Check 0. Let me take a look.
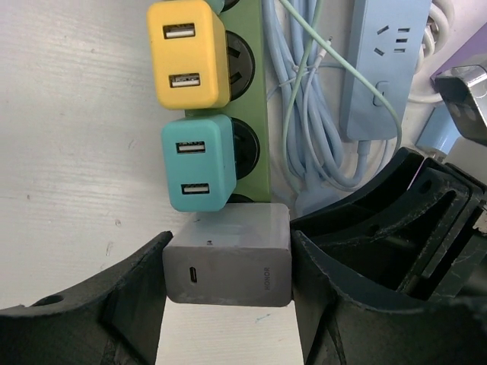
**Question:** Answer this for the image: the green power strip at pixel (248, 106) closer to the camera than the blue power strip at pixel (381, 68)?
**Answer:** Yep.

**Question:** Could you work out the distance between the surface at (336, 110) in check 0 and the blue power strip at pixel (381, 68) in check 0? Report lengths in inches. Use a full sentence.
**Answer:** The blue power strip at pixel (381, 68) in check 0 lies at a distance from the surface at (336, 110) in check 0 of about 2.0 in.

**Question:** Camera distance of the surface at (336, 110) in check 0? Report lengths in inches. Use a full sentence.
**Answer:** The distance from the camera to the surface at (336, 110) in check 0 is 9.8 in.

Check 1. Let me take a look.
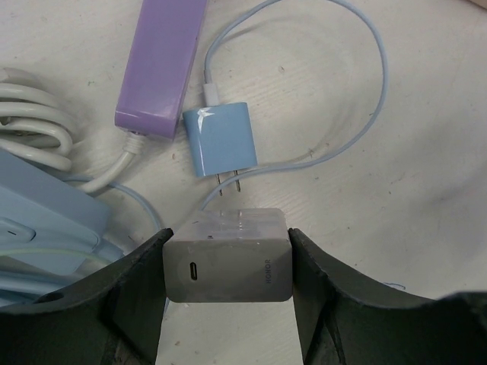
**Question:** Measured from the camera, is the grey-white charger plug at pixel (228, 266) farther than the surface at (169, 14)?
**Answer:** Nope.

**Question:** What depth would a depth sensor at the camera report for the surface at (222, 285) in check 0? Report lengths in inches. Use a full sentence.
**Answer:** The range from the camera to the surface at (222, 285) in check 0 is 4.6 in.

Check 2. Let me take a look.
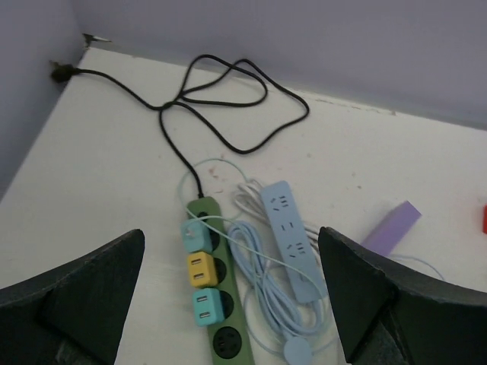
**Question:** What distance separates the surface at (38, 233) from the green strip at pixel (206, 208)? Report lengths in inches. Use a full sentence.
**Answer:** The straight-line distance between the surface at (38, 233) and the green strip at pixel (206, 208) is 9.5 in.

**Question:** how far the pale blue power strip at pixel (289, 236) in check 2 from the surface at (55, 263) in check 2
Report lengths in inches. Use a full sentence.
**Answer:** In the real scene, the pale blue power strip at pixel (289, 236) in check 2 and the surface at (55, 263) in check 2 are separated by 13.0 in, point to point.

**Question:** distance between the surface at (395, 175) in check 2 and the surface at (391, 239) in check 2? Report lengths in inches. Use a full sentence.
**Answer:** The distance of the surface at (395, 175) in check 2 from the surface at (391, 239) in check 2 is about 6.6 in.

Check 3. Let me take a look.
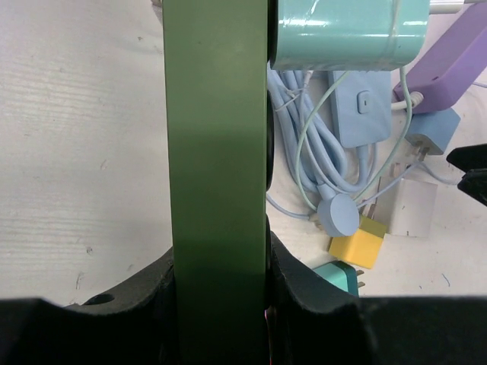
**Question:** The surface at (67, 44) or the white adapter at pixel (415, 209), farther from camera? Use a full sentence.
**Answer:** Between the white adapter at pixel (415, 209) and the surface at (67, 44), the one that lies farther from the camera is the white adapter at pixel (415, 209).

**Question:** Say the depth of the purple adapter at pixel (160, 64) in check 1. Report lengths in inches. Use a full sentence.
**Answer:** From where the picture was taken, the purple adapter at pixel (160, 64) in check 1 is about 6.0 in away.

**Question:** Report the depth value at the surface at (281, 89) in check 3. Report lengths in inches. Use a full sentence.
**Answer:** The distance between the camera and the surface at (281, 89) in check 3 comes out to 8.8 in.

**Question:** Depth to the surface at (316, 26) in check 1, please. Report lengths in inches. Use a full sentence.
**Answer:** The distance from the camera to the surface at (316, 26) in check 1 is 8.7 in.

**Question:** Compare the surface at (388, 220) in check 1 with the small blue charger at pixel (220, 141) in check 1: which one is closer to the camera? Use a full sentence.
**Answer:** Out of the surface at (388, 220) in check 1 and the small blue charger at pixel (220, 141) in check 1, closest to the camera is the small blue charger at pixel (220, 141) in check 1.

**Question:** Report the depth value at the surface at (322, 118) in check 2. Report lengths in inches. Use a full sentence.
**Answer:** The surface at (322, 118) in check 2 lies at roughly 23.7 in from the camera.

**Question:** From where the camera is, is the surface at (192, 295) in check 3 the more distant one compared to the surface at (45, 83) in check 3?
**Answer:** Nope.

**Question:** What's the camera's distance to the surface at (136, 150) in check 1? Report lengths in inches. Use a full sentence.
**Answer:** The surface at (136, 150) in check 1 lies at roughly 6.8 in from the camera.

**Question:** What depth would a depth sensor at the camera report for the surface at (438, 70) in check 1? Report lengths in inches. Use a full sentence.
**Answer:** Along the camera's viewing axis, the surface at (438, 70) in check 1 is 9.7 in out.

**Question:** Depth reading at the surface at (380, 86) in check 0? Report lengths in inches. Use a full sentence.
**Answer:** The image puts the surface at (380, 86) in check 0 at a depth of 8.4 in.

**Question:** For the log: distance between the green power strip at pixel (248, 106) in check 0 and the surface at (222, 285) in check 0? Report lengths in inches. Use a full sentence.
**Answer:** Between the green power strip at pixel (248, 106) in check 0 and the surface at (222, 285) in check 0, the distance is 3.7 in.

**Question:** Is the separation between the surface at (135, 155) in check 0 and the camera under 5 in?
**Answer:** Nope.

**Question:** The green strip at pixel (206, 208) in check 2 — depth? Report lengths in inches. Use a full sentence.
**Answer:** Looking through the camera, the green strip at pixel (206, 208) in check 2 is about 17.6 in away.

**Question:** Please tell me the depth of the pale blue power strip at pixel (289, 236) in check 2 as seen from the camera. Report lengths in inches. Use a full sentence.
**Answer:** Relative to the camera, the pale blue power strip at pixel (289, 236) in check 2 sits at a depth of 16.6 in.

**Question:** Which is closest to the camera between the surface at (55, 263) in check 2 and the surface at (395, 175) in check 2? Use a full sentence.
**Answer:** Depth-wise, of the surface at (55, 263) in check 2 and the surface at (395, 175) in check 2, the nearer is the surface at (55, 263) in check 2.

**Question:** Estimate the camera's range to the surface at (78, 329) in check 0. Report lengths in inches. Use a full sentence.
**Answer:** The image puts the surface at (78, 329) in check 0 at a depth of 2.5 in.

